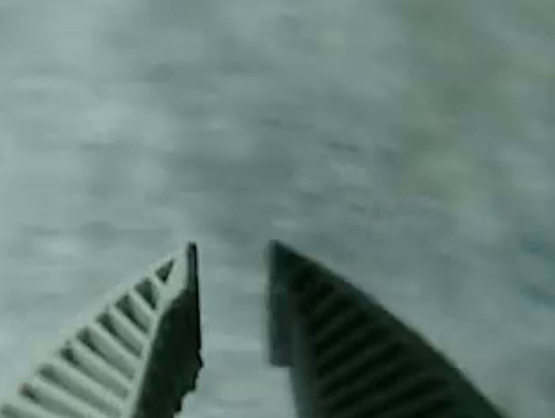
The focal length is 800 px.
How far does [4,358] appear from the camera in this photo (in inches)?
5.62

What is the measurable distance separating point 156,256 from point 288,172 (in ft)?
0.088

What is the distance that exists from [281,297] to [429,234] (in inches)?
1.33

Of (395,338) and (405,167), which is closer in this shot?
(395,338)

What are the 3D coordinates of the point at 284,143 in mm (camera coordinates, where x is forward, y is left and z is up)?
(135, -1, 11)

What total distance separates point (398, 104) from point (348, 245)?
0.084 feet

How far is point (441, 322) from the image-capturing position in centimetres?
14.1

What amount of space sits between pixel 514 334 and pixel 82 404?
3.14 inches

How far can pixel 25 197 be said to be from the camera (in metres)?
0.136

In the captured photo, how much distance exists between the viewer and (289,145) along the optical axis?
135 mm

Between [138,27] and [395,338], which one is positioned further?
[138,27]

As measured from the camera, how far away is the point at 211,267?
139mm

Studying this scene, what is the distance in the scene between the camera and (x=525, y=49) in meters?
0.132

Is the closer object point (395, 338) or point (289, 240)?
point (395, 338)

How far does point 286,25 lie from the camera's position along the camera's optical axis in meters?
0.130

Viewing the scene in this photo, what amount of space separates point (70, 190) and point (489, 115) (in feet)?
0.235

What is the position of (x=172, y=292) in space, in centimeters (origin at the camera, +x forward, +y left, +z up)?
(11.5, 1.5, -1.2)

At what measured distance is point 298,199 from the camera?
137 millimetres

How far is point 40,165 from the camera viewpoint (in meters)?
0.135

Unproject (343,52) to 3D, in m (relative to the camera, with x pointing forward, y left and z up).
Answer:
(0.131, -0.011, 0.026)

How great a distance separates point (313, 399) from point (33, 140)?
67 millimetres
